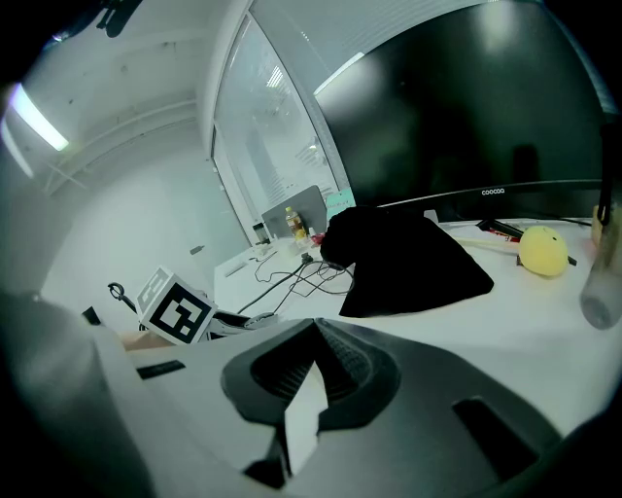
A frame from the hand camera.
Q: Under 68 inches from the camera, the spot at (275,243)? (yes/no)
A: yes
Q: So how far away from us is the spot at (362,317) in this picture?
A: approx. 8.1 inches
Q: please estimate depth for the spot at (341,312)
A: approx. 9.1 inches
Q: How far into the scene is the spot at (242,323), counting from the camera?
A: approx. 9.7 inches
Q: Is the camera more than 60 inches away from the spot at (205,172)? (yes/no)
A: yes
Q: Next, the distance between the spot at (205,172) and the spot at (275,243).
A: approx. 83.6 inches
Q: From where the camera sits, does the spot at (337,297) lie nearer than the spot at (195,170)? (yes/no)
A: yes
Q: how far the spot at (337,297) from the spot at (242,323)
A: approx. 7.5 inches
